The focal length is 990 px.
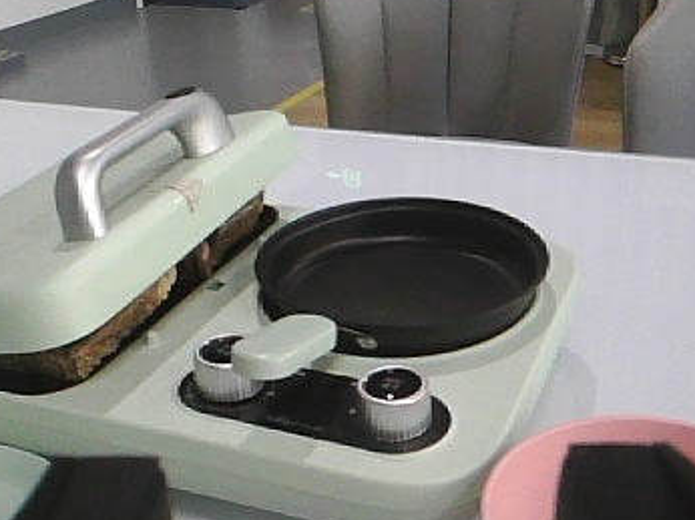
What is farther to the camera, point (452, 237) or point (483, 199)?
point (483, 199)

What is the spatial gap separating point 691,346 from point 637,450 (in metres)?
0.523

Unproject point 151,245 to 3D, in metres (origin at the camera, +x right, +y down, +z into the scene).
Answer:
(-0.098, -0.007, 0.494)

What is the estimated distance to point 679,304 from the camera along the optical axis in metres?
0.644

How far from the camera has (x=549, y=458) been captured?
423 mm

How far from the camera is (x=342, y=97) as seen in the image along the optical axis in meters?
1.792

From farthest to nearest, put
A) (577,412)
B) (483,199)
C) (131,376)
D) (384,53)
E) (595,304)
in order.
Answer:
(384,53)
(483,199)
(595,304)
(577,412)
(131,376)

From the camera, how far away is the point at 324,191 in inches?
33.54

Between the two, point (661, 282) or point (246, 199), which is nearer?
point (246, 199)

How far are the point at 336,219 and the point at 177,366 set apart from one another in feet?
0.526

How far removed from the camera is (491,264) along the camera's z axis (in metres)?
0.580

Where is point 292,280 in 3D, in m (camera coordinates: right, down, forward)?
(-0.032, 0.012, 0.571)

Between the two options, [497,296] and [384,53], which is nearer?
[497,296]

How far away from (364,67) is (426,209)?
3.994 feet

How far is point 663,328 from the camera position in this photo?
616 mm

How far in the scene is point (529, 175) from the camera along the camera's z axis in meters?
0.860

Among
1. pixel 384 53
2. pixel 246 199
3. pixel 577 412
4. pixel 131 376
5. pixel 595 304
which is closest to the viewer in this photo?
pixel 131 376

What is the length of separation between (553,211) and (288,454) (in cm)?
42.5

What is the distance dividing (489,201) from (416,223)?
208mm

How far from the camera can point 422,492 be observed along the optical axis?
405 millimetres

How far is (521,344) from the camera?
0.493 metres

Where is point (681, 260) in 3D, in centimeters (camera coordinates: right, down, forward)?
(23.5, 0.0, 70.0)

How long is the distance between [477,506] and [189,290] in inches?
8.82
